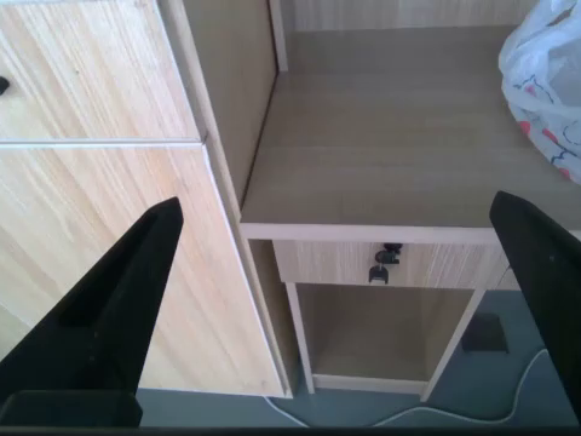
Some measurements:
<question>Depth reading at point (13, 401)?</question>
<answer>6.5 cm</answer>
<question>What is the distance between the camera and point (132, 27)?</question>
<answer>30.1 cm</answer>
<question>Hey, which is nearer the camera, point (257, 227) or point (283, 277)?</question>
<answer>point (257, 227)</answer>
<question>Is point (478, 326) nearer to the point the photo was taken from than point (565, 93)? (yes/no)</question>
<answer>no</answer>
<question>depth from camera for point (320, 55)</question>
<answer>68.8 cm</answer>
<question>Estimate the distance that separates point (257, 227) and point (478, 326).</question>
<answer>87.3 cm</answer>
